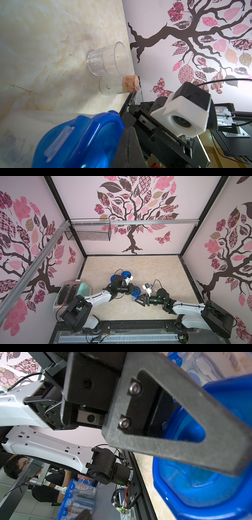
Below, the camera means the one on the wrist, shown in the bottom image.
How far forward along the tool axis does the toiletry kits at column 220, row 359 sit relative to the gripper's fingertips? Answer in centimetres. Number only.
17.0
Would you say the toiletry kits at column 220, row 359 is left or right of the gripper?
right
